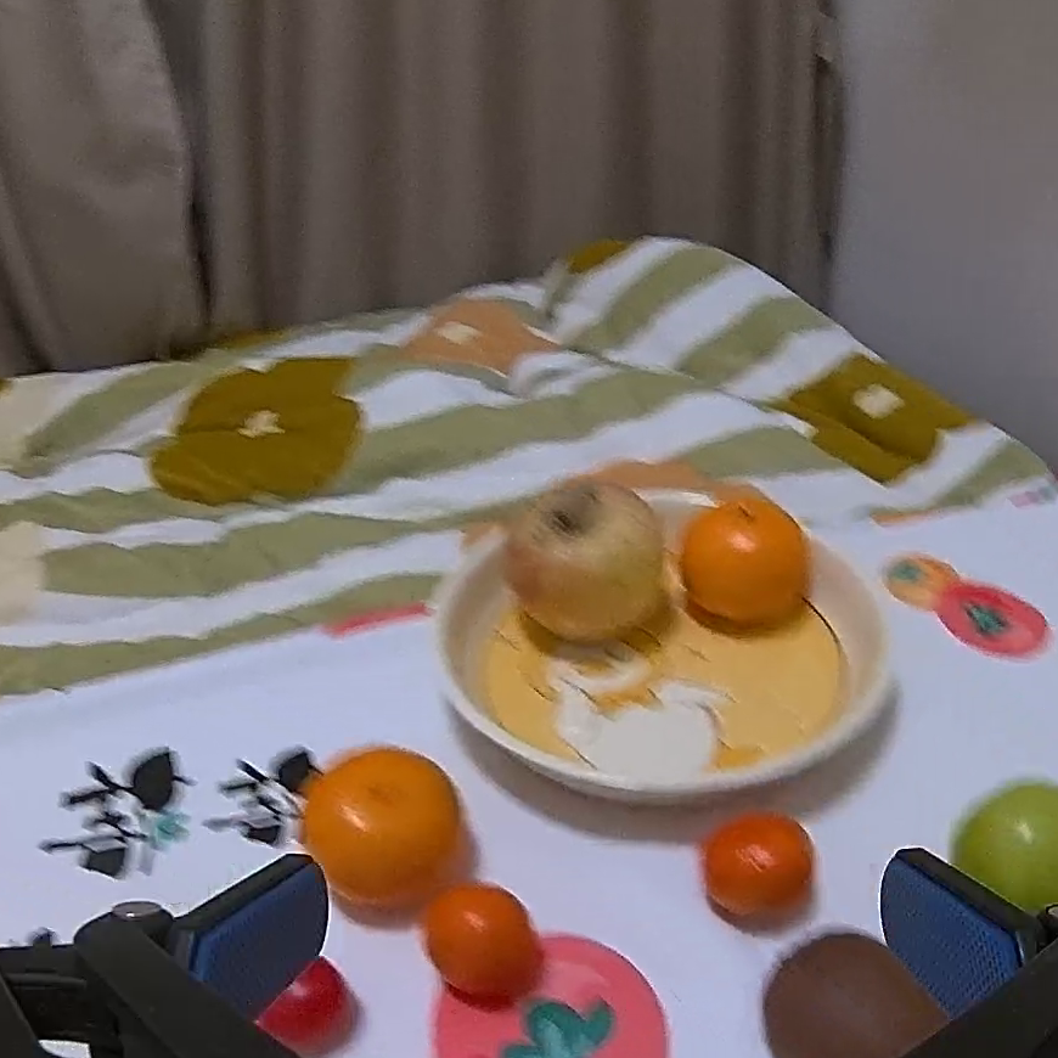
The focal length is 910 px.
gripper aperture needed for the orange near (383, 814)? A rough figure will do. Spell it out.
Fifty-five millimetres.
